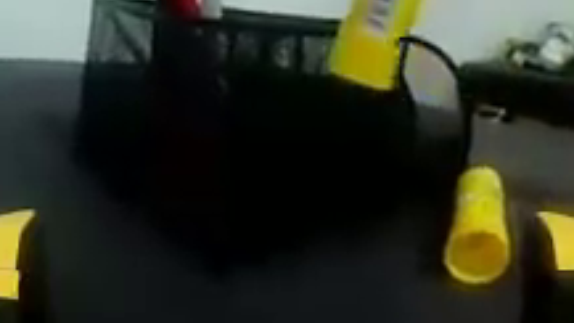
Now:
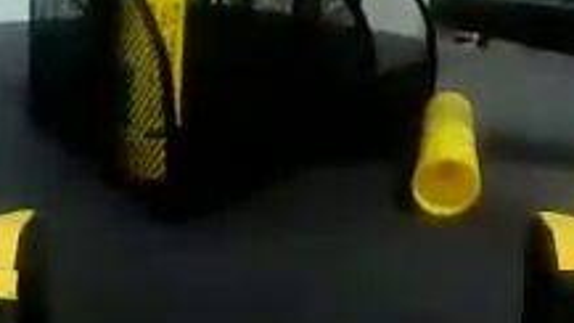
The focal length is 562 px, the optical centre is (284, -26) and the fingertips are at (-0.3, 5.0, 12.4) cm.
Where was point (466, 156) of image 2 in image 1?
[495, 227]
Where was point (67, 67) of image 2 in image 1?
[122, 111]
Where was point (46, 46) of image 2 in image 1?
[100, 89]
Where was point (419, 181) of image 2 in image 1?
[451, 251]
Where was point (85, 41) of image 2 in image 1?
[144, 88]
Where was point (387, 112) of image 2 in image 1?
[424, 183]
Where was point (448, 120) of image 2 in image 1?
[479, 193]
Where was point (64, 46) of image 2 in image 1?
[120, 91]
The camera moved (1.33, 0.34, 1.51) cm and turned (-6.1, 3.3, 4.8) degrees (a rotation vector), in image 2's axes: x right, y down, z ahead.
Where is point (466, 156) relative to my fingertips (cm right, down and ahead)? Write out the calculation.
In image 1: (495, 227)
Lens distortion: too large to triangulate
Estimated depth ~ 22.7 cm
Right of the camera ~ 7.9 cm
Down from the camera ~ 7.9 cm
Offset = (right, down, depth) - fingertips = (7.9, 7.9, 22.7) - (-0.3, 5.0, 12.4) = (8.2, 2.9, 10.3) cm
Between the fingers? no
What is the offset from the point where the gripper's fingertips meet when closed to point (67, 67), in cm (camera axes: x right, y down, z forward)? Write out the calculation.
In image 1: (122, 111)
Lens distortion: too large to triangulate
Estimated depth ~ 26.6 cm
Right of the camera ~ -10.9 cm
Down from the camera ~ 4.7 cm
Offset = (right, down, depth) - fingertips = (-10.9, 4.7, 26.6) - (-0.3, 5.0, 12.4) = (-10.6, -0.3, 14.2) cm
Between the fingers? no
